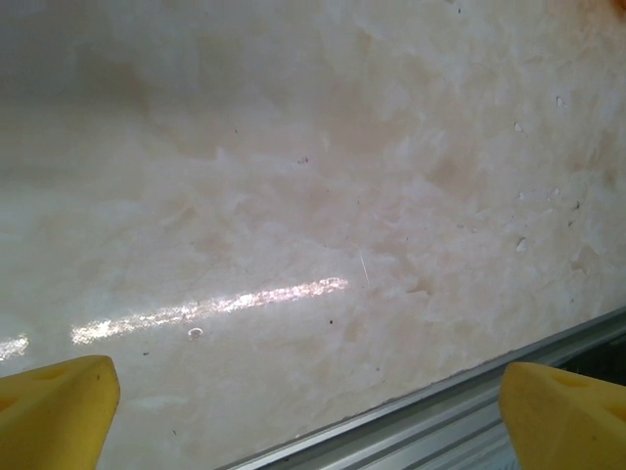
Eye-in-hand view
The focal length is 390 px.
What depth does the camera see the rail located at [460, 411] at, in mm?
335 millimetres.
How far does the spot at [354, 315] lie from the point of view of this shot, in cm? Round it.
25 centimetres.
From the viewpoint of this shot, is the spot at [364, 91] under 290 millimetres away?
Yes.
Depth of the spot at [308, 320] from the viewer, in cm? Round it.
23 centimetres.
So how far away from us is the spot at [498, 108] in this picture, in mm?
266 millimetres.
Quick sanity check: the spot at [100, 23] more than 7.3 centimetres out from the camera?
Yes.
